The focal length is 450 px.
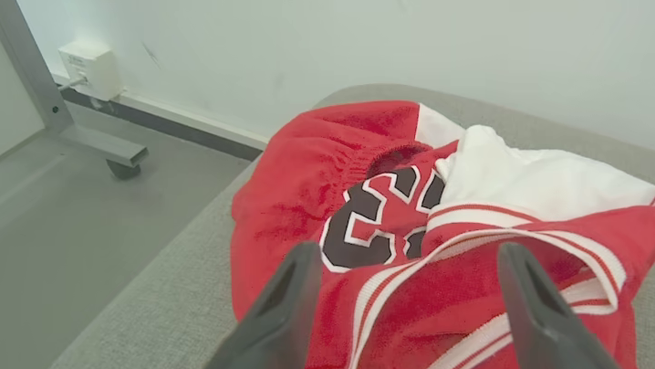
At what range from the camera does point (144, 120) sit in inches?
36.30

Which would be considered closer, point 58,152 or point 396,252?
point 396,252

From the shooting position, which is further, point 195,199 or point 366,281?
point 195,199

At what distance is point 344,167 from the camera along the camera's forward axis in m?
0.259

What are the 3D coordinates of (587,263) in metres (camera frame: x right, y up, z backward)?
(0.098, -0.029, -0.150)

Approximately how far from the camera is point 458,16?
1.806 feet

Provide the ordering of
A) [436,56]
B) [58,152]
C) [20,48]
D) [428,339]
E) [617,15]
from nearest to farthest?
1. [428,339]
2. [617,15]
3. [436,56]
4. [20,48]
5. [58,152]

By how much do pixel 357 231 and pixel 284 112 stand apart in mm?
580

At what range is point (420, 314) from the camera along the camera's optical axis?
169 mm

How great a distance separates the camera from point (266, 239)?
0.772 ft

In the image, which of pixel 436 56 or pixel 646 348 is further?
pixel 436 56

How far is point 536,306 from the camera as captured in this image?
76 mm

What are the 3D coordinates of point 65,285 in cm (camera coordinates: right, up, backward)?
(-37.6, -14.8, -67.0)

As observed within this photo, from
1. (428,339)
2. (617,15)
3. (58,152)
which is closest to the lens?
(428,339)

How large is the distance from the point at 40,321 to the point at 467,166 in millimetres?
639

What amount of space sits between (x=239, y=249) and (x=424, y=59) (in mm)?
454

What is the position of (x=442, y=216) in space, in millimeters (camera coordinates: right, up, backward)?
(52, -14, -189)

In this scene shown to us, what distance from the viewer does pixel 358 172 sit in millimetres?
249

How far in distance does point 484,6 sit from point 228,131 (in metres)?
0.492

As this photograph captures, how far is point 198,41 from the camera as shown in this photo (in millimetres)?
761

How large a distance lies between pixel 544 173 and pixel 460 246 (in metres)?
0.079

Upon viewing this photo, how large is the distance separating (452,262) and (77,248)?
706mm

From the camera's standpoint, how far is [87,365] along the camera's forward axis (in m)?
0.230
